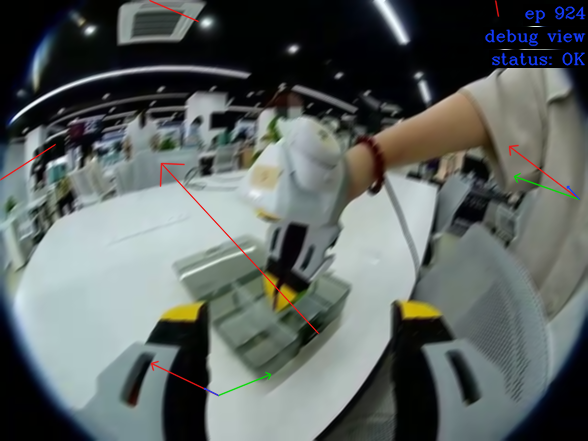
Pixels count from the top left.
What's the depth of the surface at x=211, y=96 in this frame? 446.3 centimeters
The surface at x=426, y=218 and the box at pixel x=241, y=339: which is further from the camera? the surface at x=426, y=218
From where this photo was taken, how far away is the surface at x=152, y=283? 25.4 centimeters
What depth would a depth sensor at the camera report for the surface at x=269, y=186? 12.5 centimeters
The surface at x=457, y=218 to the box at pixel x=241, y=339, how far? 328.8 centimeters
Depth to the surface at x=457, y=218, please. 227.9 centimeters
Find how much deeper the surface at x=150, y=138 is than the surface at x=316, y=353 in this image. 148.8 centimeters
